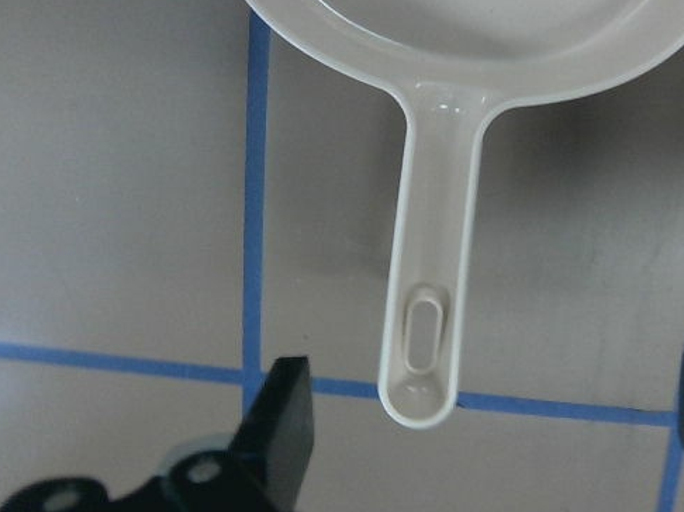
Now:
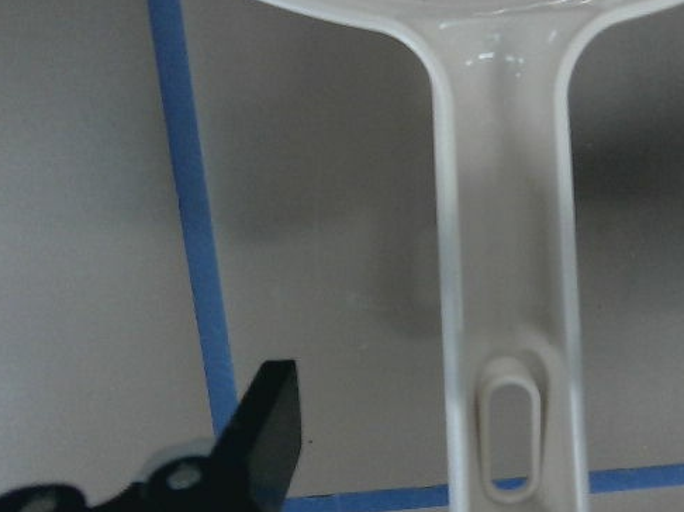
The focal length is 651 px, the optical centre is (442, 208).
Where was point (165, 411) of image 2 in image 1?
[215, 303]
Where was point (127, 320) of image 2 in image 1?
[201, 238]
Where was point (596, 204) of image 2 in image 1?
[520, 212]
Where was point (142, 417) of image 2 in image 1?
[200, 304]
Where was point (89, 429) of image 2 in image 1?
[165, 306]
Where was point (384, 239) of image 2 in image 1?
[375, 213]
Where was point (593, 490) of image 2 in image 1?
[494, 408]
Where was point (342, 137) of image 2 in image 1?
[357, 141]
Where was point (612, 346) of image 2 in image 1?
[519, 310]
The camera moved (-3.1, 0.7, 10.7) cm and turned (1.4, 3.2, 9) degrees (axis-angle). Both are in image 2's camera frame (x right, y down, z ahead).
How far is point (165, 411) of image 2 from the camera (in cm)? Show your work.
Same point in image 1: (215, 303)
Lens distortion: small
Corrected for the turn = (215, 303) rotated by (-1.4, -3.2, -9) degrees = (192, 360)
Shift in y = 360 - 411 = -51 px
Pixels from centre = 360 - 208 = 152 px
Depth = (focal length · move down - pixels from centre · move ahead) / shift = (651 · 0.7 - 152 · 10.7) / (-51) = (455.7 - 1626.4) / (-51) = -1170.7 / (-51) = 23.0 cm
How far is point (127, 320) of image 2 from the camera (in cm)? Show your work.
Same point in image 1: (201, 238)
Lens distortion: small
Corrected for the turn = (201, 238) rotated by (-1.4, -3.2, -9) degrees = (168, 296)
Shift in x = 168 - 127 = 41 px
Pixels from centre = 168 - 442 = -274 px
Depth = (focal length · move right - pixels from centre · move ahead) / shift = (651 · (-3.1) - (-274) · 10.7) / 41 = (-2018.1 - (-2931.8)) / 41 = 913.7 / 41 = 22.3 cm
